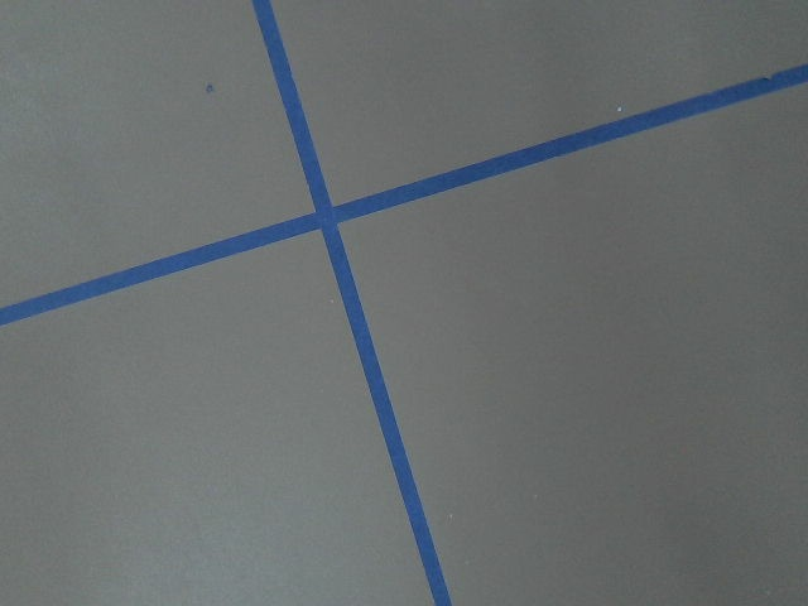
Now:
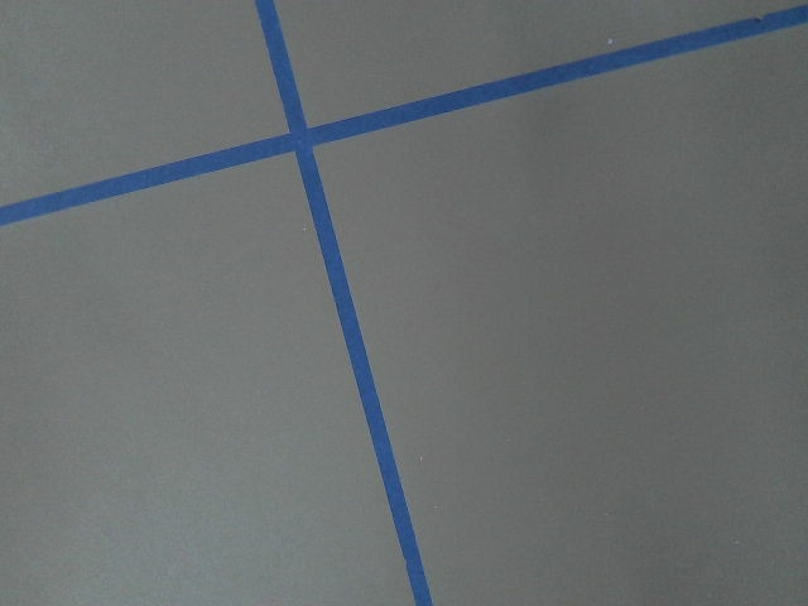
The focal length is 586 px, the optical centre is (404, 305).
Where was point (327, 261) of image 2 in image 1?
[356, 329]
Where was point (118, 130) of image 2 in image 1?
[159, 217]
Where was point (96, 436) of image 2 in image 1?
[147, 498]
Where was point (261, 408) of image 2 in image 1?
[299, 469]
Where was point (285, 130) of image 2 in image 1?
[311, 210]
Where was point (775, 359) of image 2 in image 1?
[802, 408]
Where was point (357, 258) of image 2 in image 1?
[384, 325]
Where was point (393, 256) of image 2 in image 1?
[418, 322]
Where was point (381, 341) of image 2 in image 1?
[410, 403]
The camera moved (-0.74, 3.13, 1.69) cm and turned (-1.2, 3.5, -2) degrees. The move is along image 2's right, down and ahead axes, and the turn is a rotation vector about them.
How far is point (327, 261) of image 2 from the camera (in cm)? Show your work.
In image 1: (356, 329)
Lens distortion: small
Corrected for the turn = (356, 329) rotated by (1.2, -3.5, 2) degrees = (319, 315)
Parallax in y = 315 - 261 = 54 px
Pixels from centre = 315 - 305 = 10 px
Depth = (focal length × move down - pixels from centre × move ahead) / parallax = (586 × 3.13 - 10 × 1.69) / 54 = (1834.18 - 16.9) / 54 = 1817.28 / 54 = 33.7 cm
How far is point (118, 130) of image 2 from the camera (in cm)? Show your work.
In image 1: (159, 217)
Lens distortion: small
Corrected for the turn = (159, 217) rotated by (1.2, -3.5, 2) degrees = (118, 192)
Parallax in y = 192 - 130 = 62 px
Pixels from centre = 192 - 305 = -113 px
Depth = (focal length × move down - pixels from centre × move ahead) / parallax = (586 × 3.13 - (-113) × 1.69) / 62 = (1834.18 - (-190.97)) / 62 = 2025.15 / 62 = 32.7 cm
